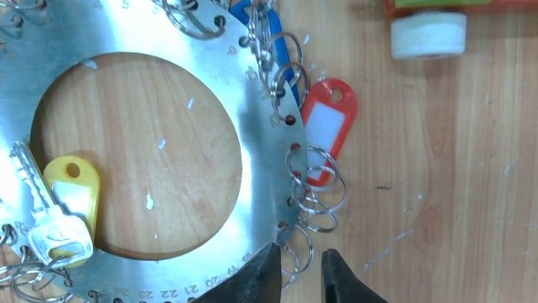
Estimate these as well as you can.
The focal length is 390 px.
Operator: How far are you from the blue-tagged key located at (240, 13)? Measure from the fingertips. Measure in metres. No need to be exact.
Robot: 0.09 meters.
